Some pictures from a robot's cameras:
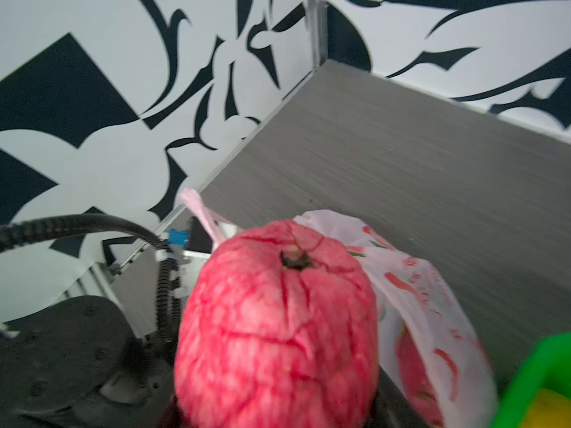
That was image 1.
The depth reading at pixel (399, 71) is 56.4 cm.
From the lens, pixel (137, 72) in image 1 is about 39.0 cm away.
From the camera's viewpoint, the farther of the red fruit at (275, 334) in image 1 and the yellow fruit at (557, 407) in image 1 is the yellow fruit.
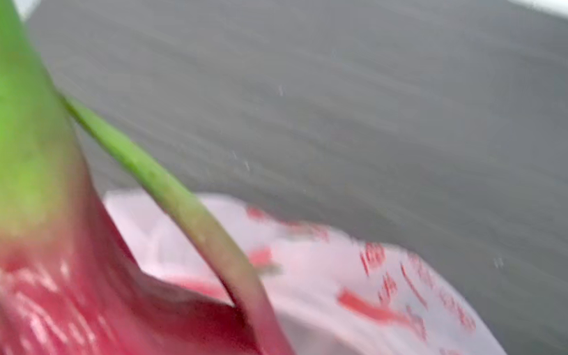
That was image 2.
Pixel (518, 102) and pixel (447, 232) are 12.0 cm apart.
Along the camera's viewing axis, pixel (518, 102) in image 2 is 42.3 cm out.
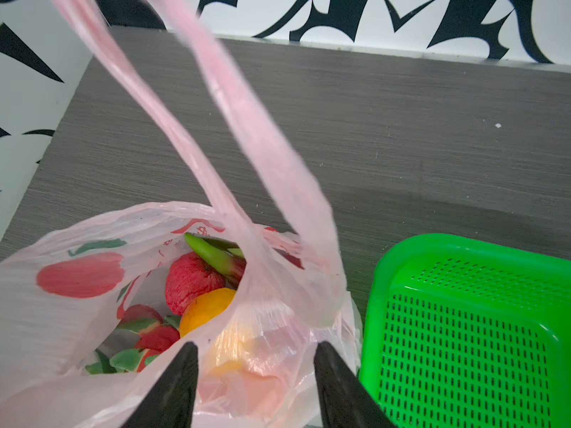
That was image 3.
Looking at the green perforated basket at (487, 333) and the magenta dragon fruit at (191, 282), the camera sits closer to the magenta dragon fruit.
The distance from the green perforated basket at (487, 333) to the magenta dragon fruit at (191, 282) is 33.6 cm.
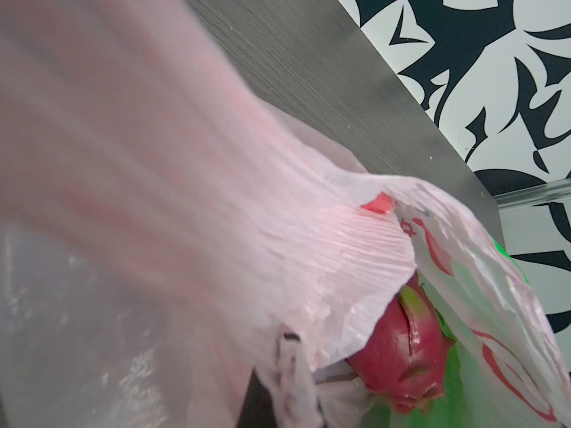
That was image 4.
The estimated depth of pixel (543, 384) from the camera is 15.7 cm.
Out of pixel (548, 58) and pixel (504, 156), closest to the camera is pixel (548, 58).
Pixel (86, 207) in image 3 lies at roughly 35.5 cm from the camera.
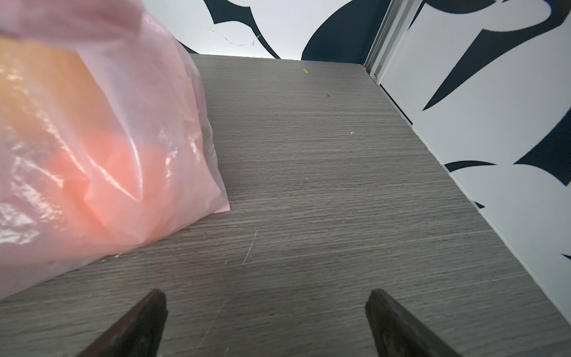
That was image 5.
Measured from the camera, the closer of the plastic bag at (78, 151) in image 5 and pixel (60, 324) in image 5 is the plastic bag at (78, 151) in image 5.
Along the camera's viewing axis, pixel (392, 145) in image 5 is 28.2 cm out.
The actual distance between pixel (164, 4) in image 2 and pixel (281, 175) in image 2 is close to 21.9 cm.
